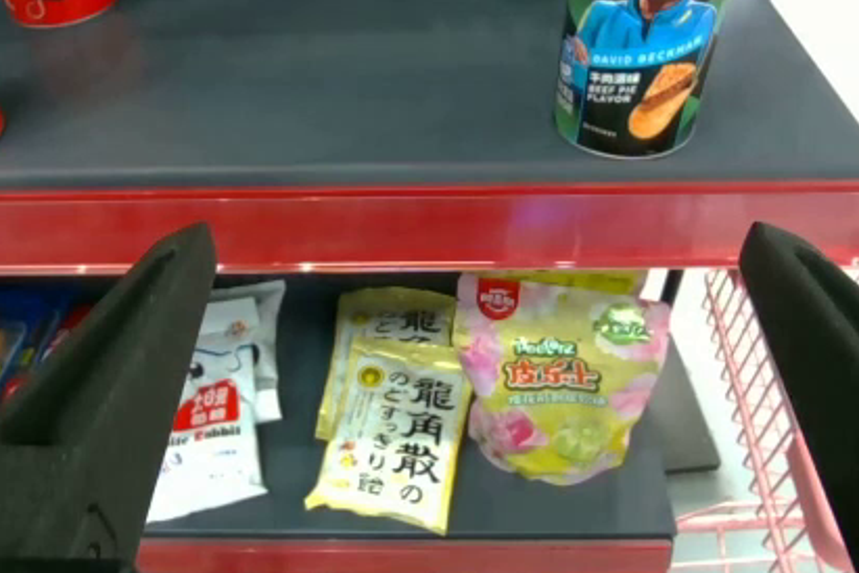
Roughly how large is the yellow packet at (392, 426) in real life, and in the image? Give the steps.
Real span ≈ 18.6 cm
Edge pixels: (375, 515), (409, 343)
Span in the image = √((409 − 375)² + (515 − 343)²) = 175 px
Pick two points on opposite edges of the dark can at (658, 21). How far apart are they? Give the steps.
Real span ≈ 5.8 cm
Edge pixels: (568, 10), (715, 29)
Span in the image = √((715 − 568)² + (29 − 10)²) = 148 px
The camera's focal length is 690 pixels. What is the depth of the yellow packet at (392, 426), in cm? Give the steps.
Depth = focal length × real span / span in the image = 690 × 18.6 / 175 = 73.3 cm
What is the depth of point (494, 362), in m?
0.61
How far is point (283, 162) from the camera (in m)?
0.32
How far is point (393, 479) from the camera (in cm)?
66.2
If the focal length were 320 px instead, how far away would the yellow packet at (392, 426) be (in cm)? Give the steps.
Depth = focal length × real span / span in the image = 320 × 18.6 / 175 = 34.0 cm
